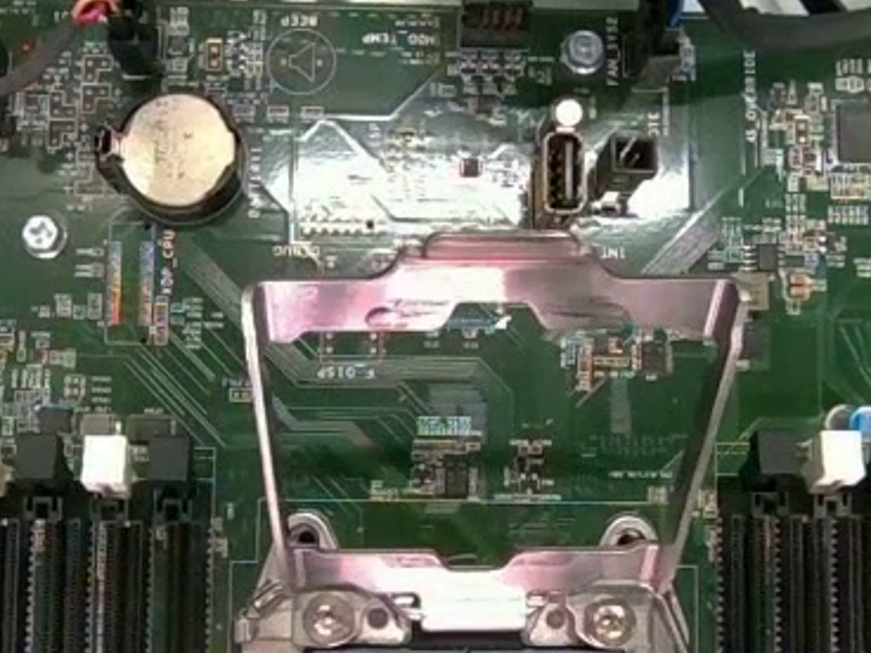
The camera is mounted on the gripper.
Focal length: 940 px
How wide is the coin battery, for grasping purposes? Answer: About 2.3 cm.
I'd like the distance from the camera to the coin battery. Answer: About 16.0 cm.
